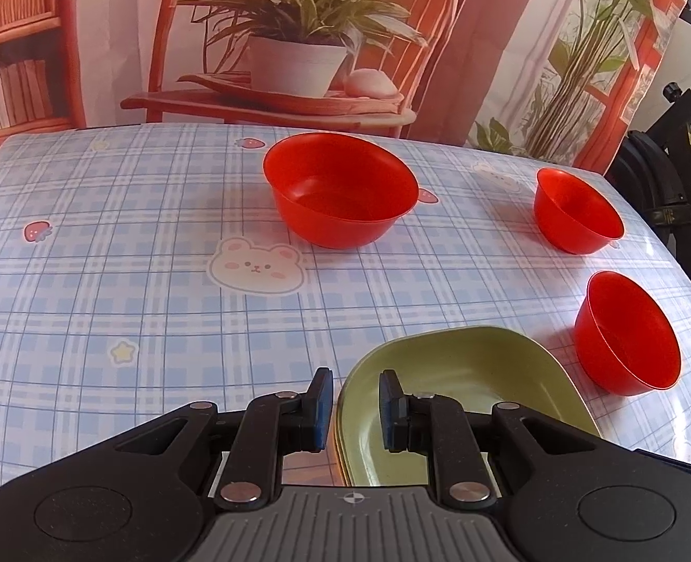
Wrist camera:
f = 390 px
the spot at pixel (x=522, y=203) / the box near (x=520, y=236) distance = Box not found
depth at the green plate near (x=465, y=380) = 20.6 centimeters
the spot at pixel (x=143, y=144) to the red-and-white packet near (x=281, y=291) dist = Not in view
further back: the spot at pixel (x=295, y=194) or the blue plaid tablecloth near (x=102, y=297) = The spot at pixel (x=295, y=194)
pixel of the can = Not in the image
direct distance the spot at pixel (x=491, y=99)–the spot at pixel (x=188, y=519) = 66.0 centimeters
